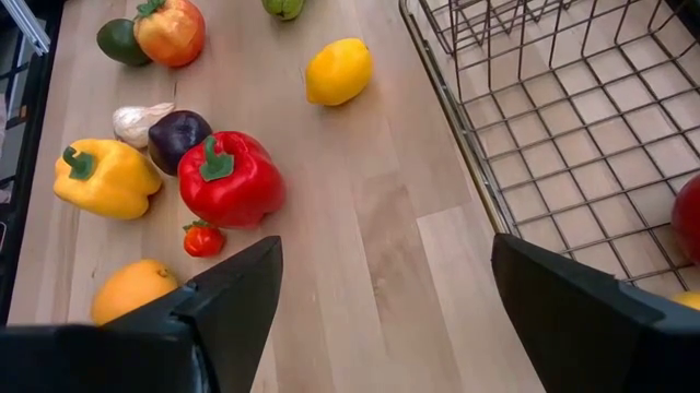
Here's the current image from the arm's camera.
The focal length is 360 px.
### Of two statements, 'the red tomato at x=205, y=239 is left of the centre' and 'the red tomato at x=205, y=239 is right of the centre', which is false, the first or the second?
The second

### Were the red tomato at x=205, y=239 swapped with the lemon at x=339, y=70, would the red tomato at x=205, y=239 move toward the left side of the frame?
No

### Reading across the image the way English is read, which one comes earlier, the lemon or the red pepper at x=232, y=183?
The red pepper

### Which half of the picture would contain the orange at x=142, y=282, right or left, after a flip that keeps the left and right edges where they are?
Left

